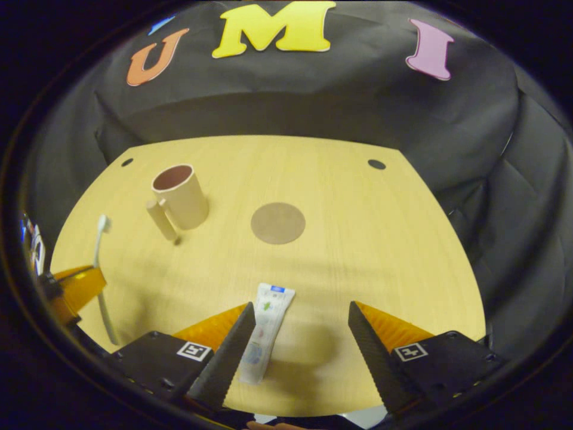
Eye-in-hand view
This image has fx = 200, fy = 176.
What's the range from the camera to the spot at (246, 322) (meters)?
0.118 m from the camera.
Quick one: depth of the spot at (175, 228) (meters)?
I'd estimate 0.294 m.
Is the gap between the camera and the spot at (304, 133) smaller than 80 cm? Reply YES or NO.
YES.
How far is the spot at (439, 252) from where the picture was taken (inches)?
Approximately 10.4 in.
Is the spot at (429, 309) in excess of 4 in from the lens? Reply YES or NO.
YES.
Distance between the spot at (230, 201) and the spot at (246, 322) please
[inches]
Just about 10.6 in.
